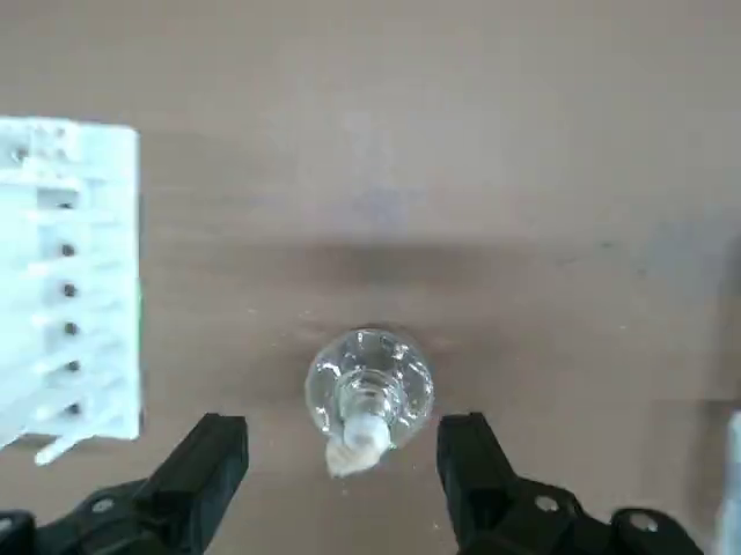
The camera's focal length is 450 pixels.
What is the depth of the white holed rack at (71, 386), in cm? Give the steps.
Actual size ≈ 23.0 cm
Edges: (70, 121), (70, 448)
Apparent size = 448 − 121 = 327 px
Distance = focal length × actual size ÷ apparent size = 450 × 23.0 ÷ 327 = 31.7 cm
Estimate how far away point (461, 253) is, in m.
0.297
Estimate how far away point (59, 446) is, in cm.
31.9
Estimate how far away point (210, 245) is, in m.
0.302
